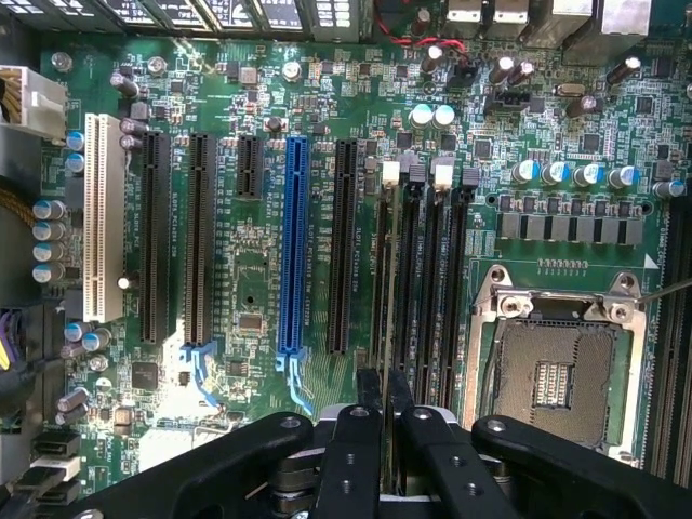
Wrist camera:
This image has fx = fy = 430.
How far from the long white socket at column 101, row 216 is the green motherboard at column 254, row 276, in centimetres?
It comes to 7 cm.
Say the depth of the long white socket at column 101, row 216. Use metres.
Estimated at 0.17 m.
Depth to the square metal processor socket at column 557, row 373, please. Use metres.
Roughly 0.19 m.
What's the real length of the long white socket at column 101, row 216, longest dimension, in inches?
Maybe 3 in.
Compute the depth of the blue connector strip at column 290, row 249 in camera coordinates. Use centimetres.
I'd say 18 cm.
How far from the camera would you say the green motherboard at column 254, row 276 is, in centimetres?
The green motherboard at column 254, row 276 sits about 19 cm away.
